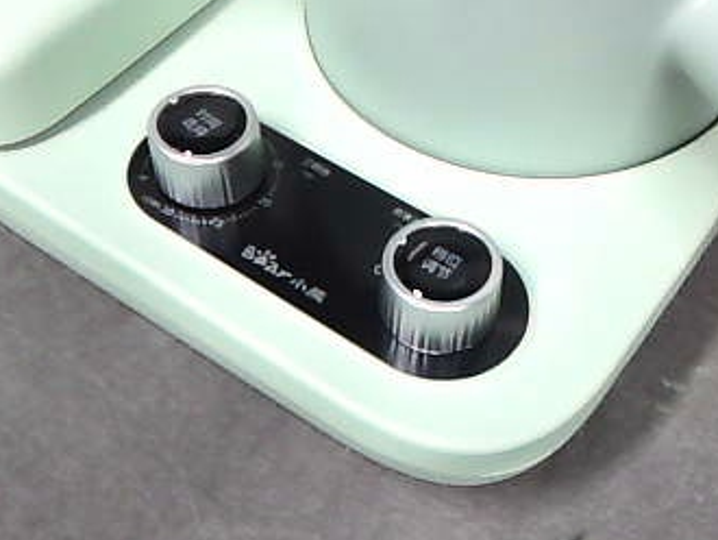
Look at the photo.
As the crow flies, the spot at (x=645, y=384) to the steamer near (x=549, y=22) is 0.130 m.
The steamer near (x=549, y=22) appears at a camera distance of 0.262 m.
The spot at (x=660, y=72) lies at roughly 0.277 m from the camera.
In this image, the depth of the spot at (x=645, y=384) is roughly 0.328 m.
